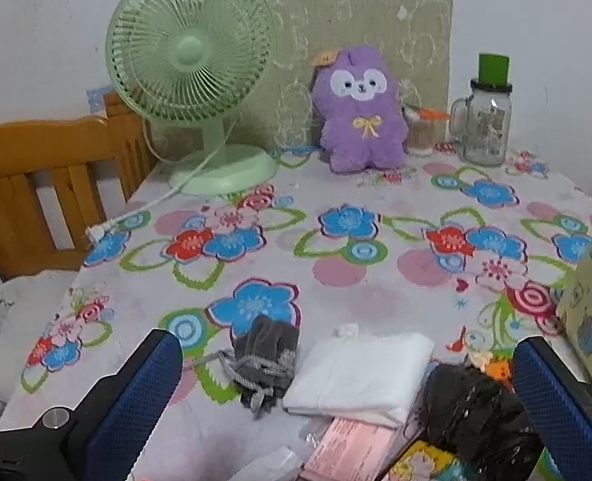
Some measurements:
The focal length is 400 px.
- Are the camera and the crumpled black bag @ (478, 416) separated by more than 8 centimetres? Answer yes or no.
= yes
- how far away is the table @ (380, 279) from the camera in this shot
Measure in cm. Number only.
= 38.5
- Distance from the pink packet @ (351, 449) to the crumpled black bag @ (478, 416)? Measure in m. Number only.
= 0.076
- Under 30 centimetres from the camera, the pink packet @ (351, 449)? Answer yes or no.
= yes
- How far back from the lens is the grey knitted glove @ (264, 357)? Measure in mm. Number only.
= 260
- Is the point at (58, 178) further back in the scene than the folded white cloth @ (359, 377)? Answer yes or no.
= yes
